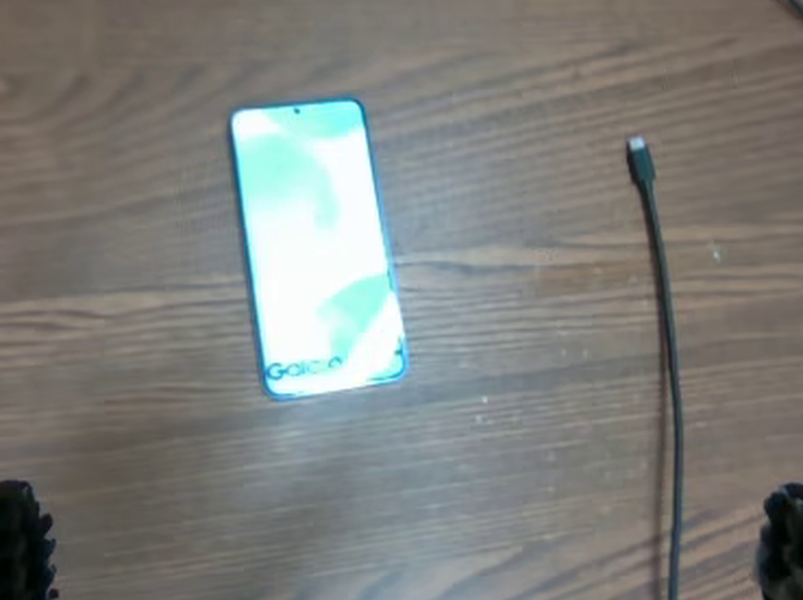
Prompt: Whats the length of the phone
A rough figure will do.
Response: Roughly 0.16 meters at its longest.

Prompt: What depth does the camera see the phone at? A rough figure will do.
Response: Looks like 0.38 meters.

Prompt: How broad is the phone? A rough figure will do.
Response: I'd put it at 0.07 meters.

